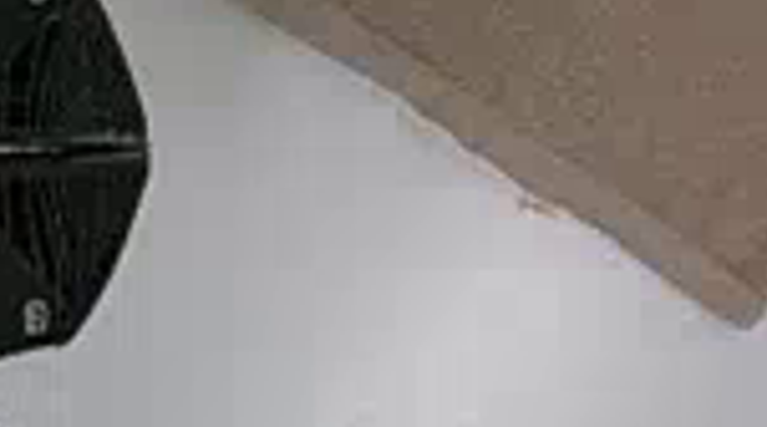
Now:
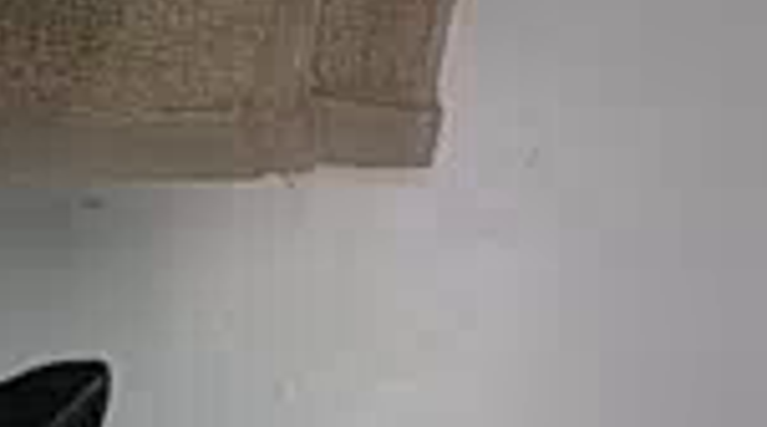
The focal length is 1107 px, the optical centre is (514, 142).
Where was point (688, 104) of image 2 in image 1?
out of view
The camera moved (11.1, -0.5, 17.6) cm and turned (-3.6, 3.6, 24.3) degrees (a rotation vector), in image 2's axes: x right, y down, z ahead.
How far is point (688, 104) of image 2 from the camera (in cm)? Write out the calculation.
In image 1: out of view, so can't triangulate
Estimated depth ≈ 32.3 cm
